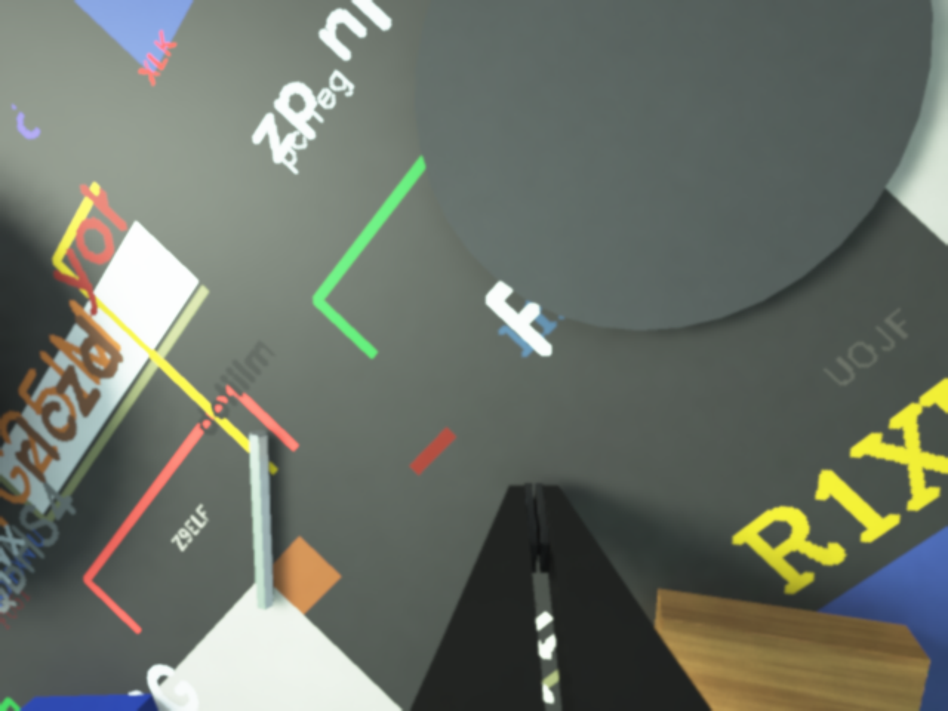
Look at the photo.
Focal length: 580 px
The TCP must translate sideways to align with the driver bit at (261, 519), by seven centimetres to the left.
From the lens, the coaster at (664, 142) is about twelve centimetres away.
Depth-wise, along the approach, the driver bit at (261, 519) lies in front of the fingers by one centimetre.
Depth aside, aligning with the block at (790, 656) needs a move of six centimetres to the right and two centimetres down.
With respect to the fingers, the surface at (214, 485) is located on the left.
The lateral move that lines the hand up with the surface at (873, 126) is six centimetres to the right.
I need to move sideways to line up with the surface at (371, 256), and the move is four centimetres to the left.
